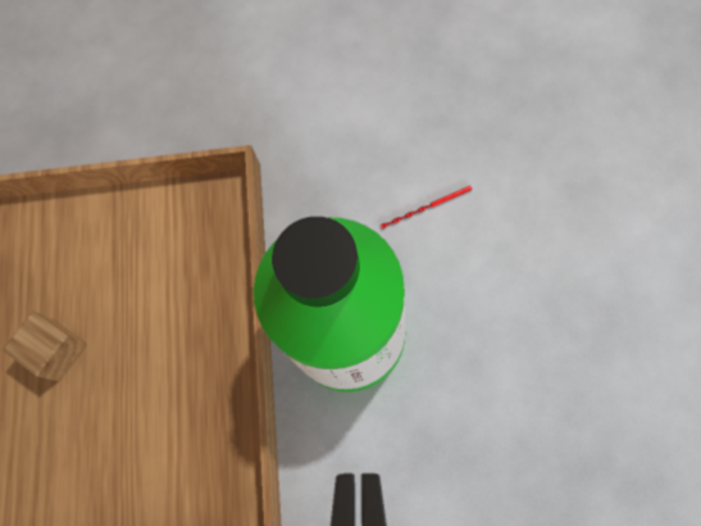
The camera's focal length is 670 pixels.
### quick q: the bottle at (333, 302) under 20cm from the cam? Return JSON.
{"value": false}

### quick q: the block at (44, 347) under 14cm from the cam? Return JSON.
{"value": false}

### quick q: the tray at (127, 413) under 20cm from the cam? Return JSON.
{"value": false}

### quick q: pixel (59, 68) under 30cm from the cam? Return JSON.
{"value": false}

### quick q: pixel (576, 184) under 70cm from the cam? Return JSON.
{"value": true}

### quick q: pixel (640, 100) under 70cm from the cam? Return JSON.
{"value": true}

